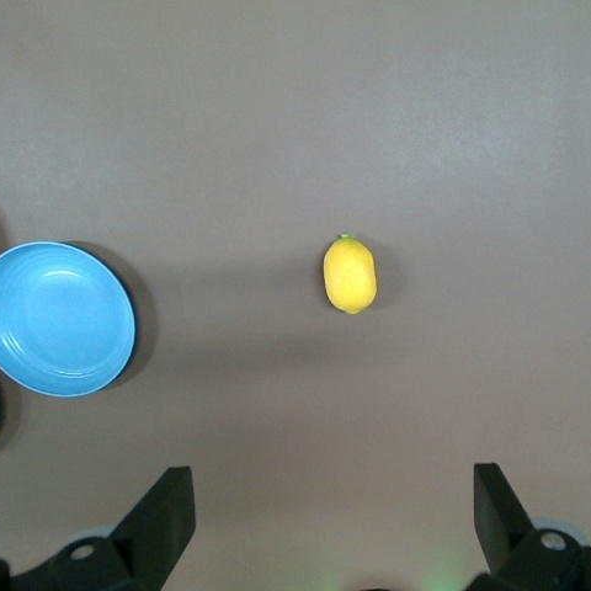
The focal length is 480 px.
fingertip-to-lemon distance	38.3 centimeters
